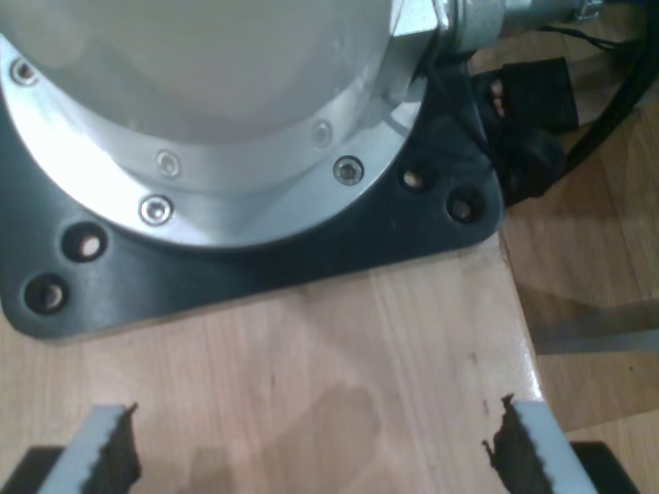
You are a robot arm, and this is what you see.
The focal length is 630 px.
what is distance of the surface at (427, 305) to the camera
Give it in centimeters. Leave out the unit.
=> 19.1
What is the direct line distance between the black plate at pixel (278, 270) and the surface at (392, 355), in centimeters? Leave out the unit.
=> 4.7
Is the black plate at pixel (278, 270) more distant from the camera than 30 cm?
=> Nope.
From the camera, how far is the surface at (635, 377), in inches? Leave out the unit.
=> 37.7
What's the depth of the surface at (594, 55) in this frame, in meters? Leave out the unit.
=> 1.081
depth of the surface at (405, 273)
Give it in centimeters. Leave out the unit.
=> 19.1
